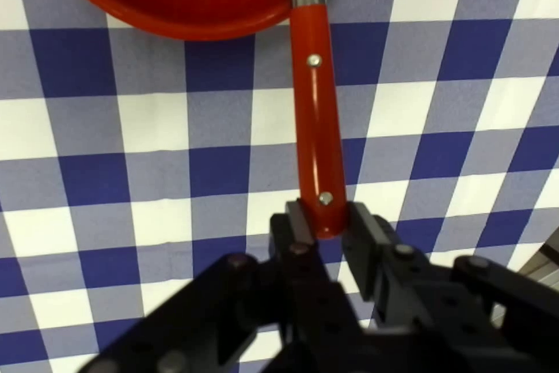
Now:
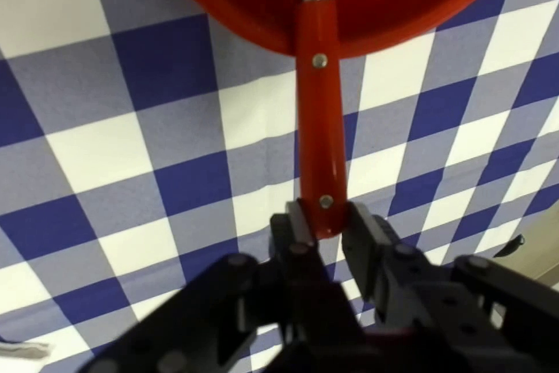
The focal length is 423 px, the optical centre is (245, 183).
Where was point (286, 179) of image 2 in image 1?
[181, 194]
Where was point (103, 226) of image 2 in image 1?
[9, 200]
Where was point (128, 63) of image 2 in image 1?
[41, 55]
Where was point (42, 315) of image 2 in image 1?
out of view
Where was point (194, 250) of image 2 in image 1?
[93, 249]
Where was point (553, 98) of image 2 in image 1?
[455, 178]
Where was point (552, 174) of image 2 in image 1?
hidden
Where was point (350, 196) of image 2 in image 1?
[250, 232]
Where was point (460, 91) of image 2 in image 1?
[353, 148]
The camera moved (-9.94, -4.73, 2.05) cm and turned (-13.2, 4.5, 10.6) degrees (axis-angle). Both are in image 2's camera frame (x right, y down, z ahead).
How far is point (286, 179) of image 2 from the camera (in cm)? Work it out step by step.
Same point in image 1: (181, 194)
Lens distortion: small
With the camera's turn undone = (181, 194) rotated by (13.2, -4.5, -10.6) degrees = (139, 111)
Disparity in x = 139 − 286 = -147 px
Pixels from centre = 139 − 245 = -106 px
Depth = (focal length × move right − pixels from centre × move ahead) ÷ disparity = (423 × (-9.94) − (-106) × 2.05) ÷ (-147) = (-4204.62 − (-217.3)) ÷ (-147) = -3987.32 ÷ (-147) = 27.1 cm
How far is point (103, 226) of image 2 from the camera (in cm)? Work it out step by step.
Same point in image 1: (9, 200)
Lens distortion: small
With the camera's turn undone = (9, 200) rotated by (13.2, -4.5, -10.6) degrees = (-40, 150)
Disparity in x = -40 − 103 = -143 px
Pixels from centre = -40 − 245 = -285 px
Depth = (focal length × move right − pixels from centre × move ahead) ÷ disparity = (423 × (-9.94) − (-285) × 2.05) ÷ (-143) = (-4204.62 − (-584.25)) ÷ (-143) = -3620.37 ÷ (-143) = 25.3 cm
